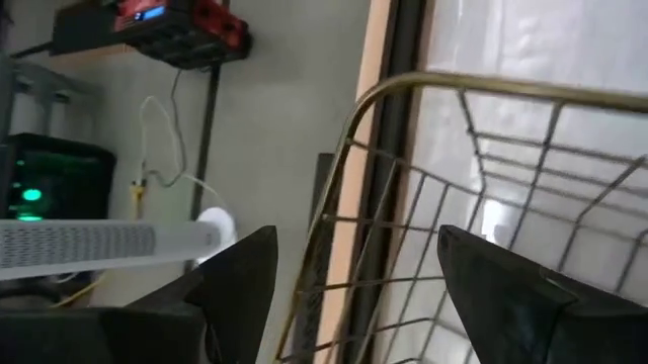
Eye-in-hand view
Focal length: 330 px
Pixel (x=455, y=139) closer than pixel (x=219, y=159)? Return a boolean.
=> True
Pixel (x=388, y=153) closer than pixel (x=631, y=226)? Return a boolean.
=> False
Pixel (x=595, y=160) closer than pixel (x=198, y=279)? Return a boolean.
=> False
What is the depth value of pixel (x=438, y=212)? Round it. Write numbers in words.
=> Twenty-one centimetres.
dist pixel (x=438, y=212) to pixel (x=219, y=159)? Round it. Write numbers in words.
=> One hundred fifty-one centimetres.
